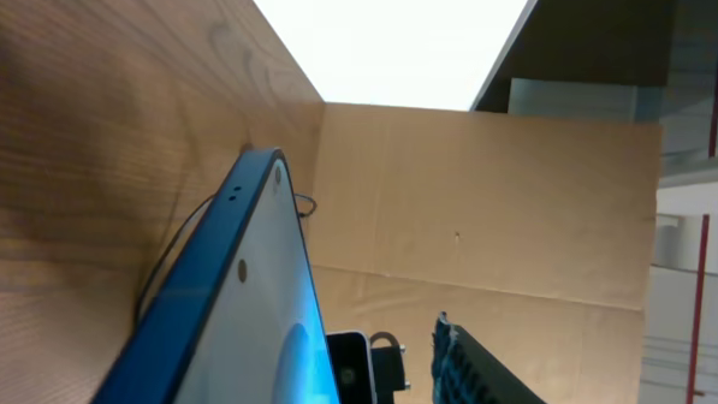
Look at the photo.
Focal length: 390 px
Prompt: From the camera, how far is the point at x=653, y=333?
Response: 264.8 cm

Prompt: what's the real distance the point at x=653, y=333 to the point at x=619, y=390
Response: 238.5 cm

Prompt: Report the depth value at the point at x=522, y=283.
Response: 86.8 cm

Prompt: How much distance separates the camera from the point at x=514, y=397?
Response: 6.2 cm

Prompt: Can you tell me which is farther away, the point at x=377, y=65 or the point at x=105, y=49?
Response: the point at x=377, y=65

Prompt: Compute the depth of the point at x=171, y=159 in camera coordinates.
Response: 39.6 cm

Prompt: Tell me the distance from the camera to the point at x=619, y=390.
Response: 82.4 cm

Prompt: distance the point at x=171, y=159 and the point at x=377, y=65
Response: 45.0 cm

